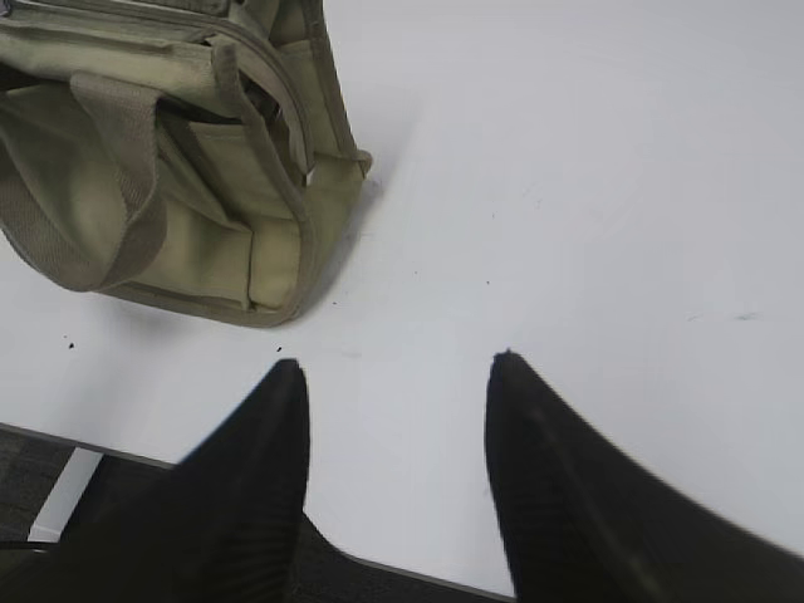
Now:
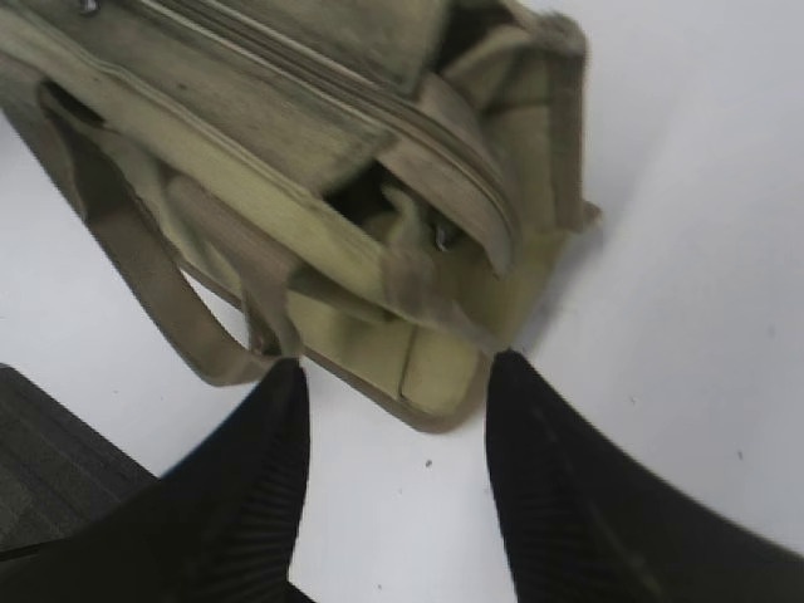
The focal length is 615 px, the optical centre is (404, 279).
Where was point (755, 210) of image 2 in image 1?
[472, 160]
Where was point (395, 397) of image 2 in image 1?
[244, 302]
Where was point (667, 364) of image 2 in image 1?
[436, 253]
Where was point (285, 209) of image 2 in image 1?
[152, 64]
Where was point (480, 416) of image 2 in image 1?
[314, 314]
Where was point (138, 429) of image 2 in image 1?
[14, 398]
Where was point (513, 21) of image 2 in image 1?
out of view
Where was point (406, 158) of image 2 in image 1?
[223, 40]
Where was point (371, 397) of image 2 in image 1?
[226, 319]
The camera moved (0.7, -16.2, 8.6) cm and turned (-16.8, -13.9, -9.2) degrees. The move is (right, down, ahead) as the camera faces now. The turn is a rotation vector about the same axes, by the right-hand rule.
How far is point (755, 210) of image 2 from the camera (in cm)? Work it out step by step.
Match in image 1: (472, 160)
Lens distortion: small
With the camera's turn undone = (472, 160) rotated by (16.8, 13.9, 9.2) degrees = (686, -32)
Parallax in y = -32 - 210 = -242 px
Pixels from centre = -32 - 279 = -311 px
Depth = (focal length × move down - pixels from centre × move ahead) / parallax = (615 × (-16.2) - (-311) × 8.6) / (-242) = (-9963 - (-2674.6)) / (-242) = -7288.4 / (-242) = 30.1 cm
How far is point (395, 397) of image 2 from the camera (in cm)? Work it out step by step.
Match in image 1: (244, 302)
Lens distortion: small
With the camera's turn undone = (244, 302) rotated by (16.8, 13.9, 9.2) degrees = (407, 106)
Parallax in y = 106 - 397 = -291 px
Pixels from centre = 106 - 279 = -173 px
Depth = (focal length × move down - pixels from centre × move ahead) / parallax = (615 × (-16.2) - (-173) × 8.6) / (-291) = (-9963 - (-1487.8)) / (-291) = -8475.2 / (-291) = 29.1 cm
